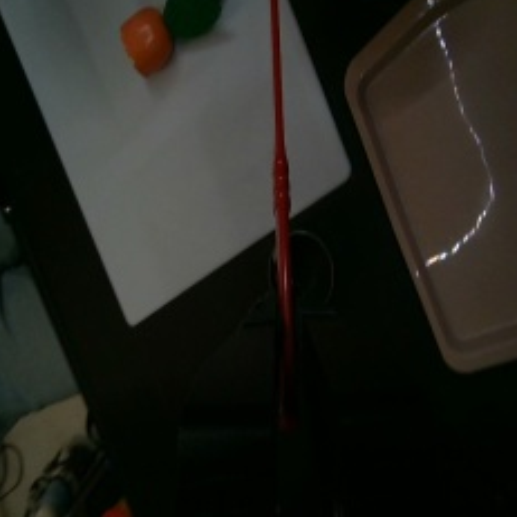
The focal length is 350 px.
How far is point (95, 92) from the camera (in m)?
0.382
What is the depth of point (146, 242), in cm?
38.2
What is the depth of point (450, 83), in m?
0.264
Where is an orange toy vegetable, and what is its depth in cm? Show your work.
Location: (146, 36)
Endpoints: (126, 50), (169, 31)
Span in pixels = √((169 - 126)² + (50 - 31)²) = 47 px
Real span ≈ 4.1 cm
Depth = focal length · real span / span in pixels = 350 · 4.1 / 47 = 30.5 cm
